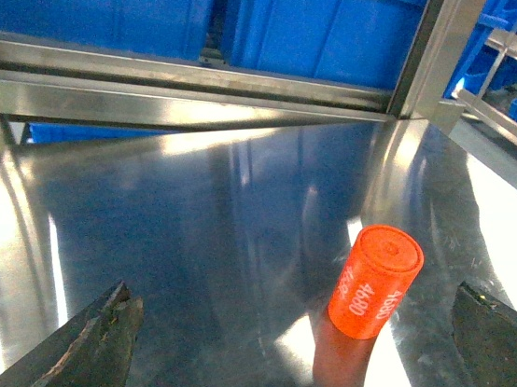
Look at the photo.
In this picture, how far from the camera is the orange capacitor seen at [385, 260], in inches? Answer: 9.8in.
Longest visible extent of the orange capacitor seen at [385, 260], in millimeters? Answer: 93mm.
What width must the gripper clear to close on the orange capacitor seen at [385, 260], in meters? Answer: 0.045m.
